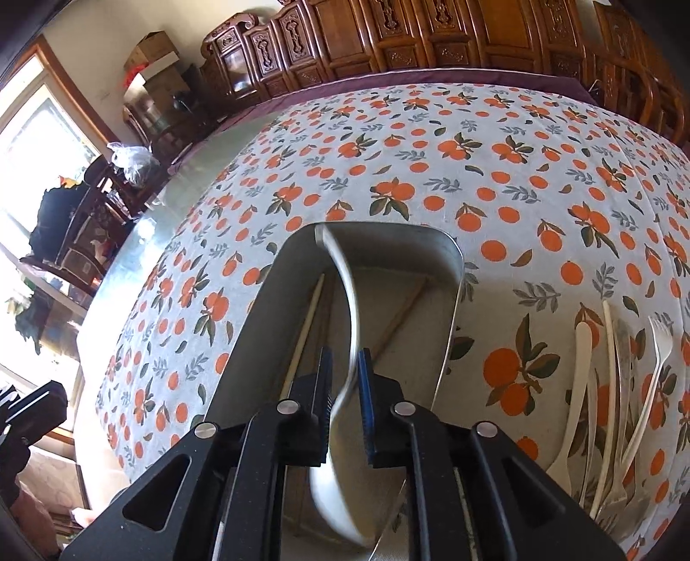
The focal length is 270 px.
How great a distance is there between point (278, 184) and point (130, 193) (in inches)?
57.20

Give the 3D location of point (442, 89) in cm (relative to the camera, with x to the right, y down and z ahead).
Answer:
(18.4, -37.5, 36.3)

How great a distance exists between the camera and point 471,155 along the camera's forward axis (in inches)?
9.72

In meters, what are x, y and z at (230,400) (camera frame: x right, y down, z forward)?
(-0.074, 0.071, 0.152)

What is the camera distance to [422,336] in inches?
6.85

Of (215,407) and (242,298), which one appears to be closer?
(215,407)

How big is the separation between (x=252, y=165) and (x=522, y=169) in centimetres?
42.4

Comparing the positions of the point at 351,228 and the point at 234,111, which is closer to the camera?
the point at 351,228

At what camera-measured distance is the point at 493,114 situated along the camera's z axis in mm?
279

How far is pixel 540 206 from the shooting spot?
0.187 m

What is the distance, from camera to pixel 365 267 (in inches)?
8.47

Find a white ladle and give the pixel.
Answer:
(354, 310)

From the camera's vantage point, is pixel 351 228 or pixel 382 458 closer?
pixel 382 458

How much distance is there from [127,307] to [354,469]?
46.5cm

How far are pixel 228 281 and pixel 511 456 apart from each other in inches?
11.45

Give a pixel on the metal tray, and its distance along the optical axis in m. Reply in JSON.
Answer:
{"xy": [449, 302], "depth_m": 0.177}

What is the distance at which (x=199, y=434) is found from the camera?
0.198 feet

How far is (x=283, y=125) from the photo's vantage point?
0.487 m

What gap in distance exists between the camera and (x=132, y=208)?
3.636ft
